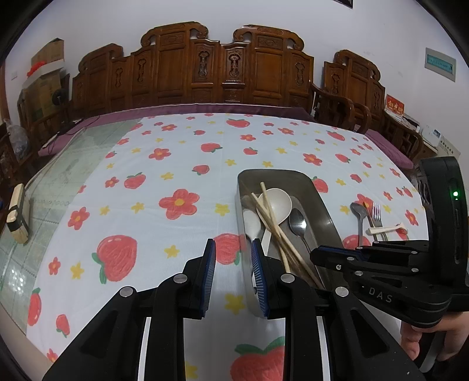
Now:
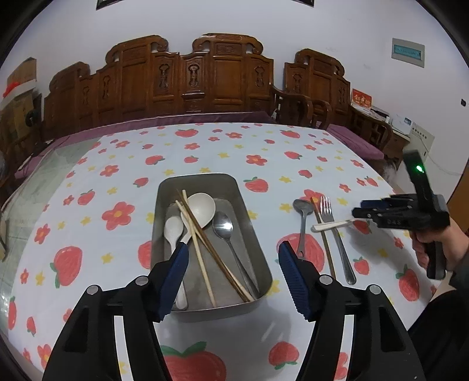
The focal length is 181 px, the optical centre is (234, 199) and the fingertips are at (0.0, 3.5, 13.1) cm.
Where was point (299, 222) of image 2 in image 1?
[356, 225]
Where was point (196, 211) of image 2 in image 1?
[273, 206]
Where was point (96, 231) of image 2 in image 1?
[153, 219]
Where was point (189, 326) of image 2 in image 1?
[271, 322]
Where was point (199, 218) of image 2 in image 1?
[277, 213]
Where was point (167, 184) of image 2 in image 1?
[245, 175]
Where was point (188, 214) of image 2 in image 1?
[267, 208]
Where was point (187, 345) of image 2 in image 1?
[268, 342]
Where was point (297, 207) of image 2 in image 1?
[355, 210]
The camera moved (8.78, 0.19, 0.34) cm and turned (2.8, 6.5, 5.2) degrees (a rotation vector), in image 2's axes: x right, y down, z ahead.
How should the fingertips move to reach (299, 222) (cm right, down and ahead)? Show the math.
Match in image 1: (356, 225)
Lens distortion: too large to triangulate
Depth by eye ≈ 29.9 cm
Right of the camera ≈ 11.3 cm
Down from the camera ≈ 4.1 cm
Offset = (right, down, depth) - fingertips = (11.3, 4.1, 29.9) - (0.0, 3.5, 13.1) = (11.3, 0.6, 16.8) cm
Is that point where the fingertips would close? no
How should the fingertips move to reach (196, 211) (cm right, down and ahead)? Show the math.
Match in image 1: (273, 206)
Lens distortion: small
With the camera's turn undone = (273, 206) rotated by (-2.8, -6.5, -5.2) degrees = (253, 212)
Parallax in x = 253 - 196 = 57 px
Pixels from centre = 253 - 234 = 19 px
Depth = (focal length * move right - pixels from centre * move ahead) / parallax = (181 * 8.78 - 19 * 0.34) / 57 = (1589.18 - 6.46) / 57 = 1582.72 / 57 = 27.8 cm
Right of the camera = (x - centre x) * depth / focal length = (196 - 234) * 27.8 / 181 = -5.8 cm
Down from the camera = (y - centre y) * depth / focal length = (211 - 199) * 27.8 / 181 = 1.8 cm
Offset = (right, down, depth) - fingertips = (-5.8, 1.8, 27.8) - (0.0, 3.5, 13.1) = (-5.8, -1.7, 14.7) cm
Is that point where the fingertips would close? no
